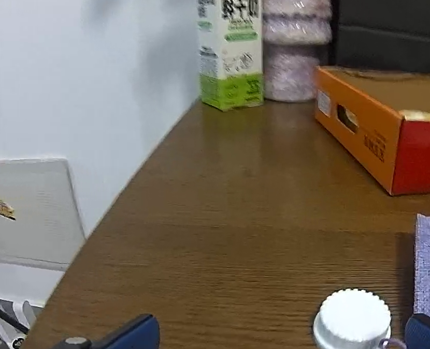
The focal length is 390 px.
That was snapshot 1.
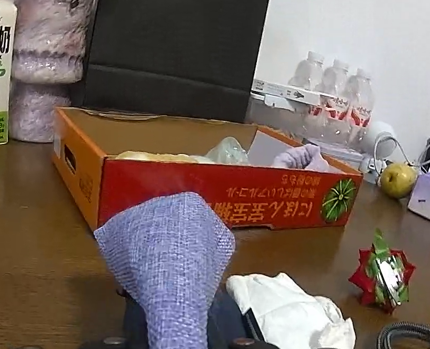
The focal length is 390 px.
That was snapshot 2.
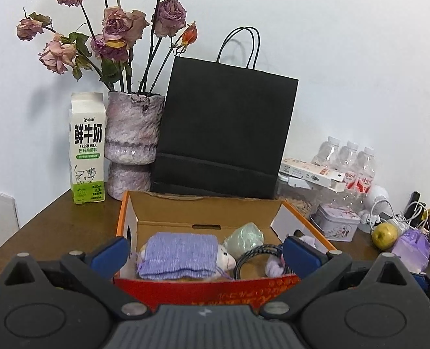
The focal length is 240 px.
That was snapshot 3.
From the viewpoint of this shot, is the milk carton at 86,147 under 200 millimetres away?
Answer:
no
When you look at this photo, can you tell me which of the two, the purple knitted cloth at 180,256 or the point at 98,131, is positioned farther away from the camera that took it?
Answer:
the point at 98,131
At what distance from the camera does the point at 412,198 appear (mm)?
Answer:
624 millimetres
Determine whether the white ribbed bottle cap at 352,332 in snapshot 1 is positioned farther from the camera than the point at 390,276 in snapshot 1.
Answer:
no
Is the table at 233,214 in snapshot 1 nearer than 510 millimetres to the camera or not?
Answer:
yes
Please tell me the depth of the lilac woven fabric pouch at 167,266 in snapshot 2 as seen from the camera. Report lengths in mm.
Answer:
138 millimetres
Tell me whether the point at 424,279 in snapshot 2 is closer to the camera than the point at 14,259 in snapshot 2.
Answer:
no
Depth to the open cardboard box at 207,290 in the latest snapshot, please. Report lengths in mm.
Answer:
248 millimetres
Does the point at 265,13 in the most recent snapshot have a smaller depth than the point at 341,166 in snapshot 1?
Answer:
no
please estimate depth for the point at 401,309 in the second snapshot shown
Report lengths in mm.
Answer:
312 millimetres
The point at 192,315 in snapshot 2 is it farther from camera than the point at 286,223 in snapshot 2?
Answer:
no
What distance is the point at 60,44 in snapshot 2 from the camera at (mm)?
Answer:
510 millimetres
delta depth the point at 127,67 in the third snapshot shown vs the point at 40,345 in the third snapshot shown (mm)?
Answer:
370 millimetres
